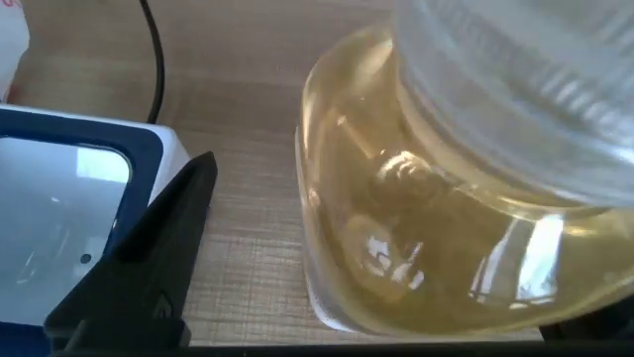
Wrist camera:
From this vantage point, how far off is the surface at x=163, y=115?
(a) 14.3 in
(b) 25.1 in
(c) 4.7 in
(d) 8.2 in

d

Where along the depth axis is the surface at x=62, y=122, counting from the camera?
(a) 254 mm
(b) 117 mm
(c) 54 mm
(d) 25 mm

b

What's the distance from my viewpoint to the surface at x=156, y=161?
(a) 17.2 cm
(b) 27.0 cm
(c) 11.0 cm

c

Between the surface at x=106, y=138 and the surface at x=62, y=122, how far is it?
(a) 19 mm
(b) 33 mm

a

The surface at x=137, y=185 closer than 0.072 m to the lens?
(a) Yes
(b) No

b

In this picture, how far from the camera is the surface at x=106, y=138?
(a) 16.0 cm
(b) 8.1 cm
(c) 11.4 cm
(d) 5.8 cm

c

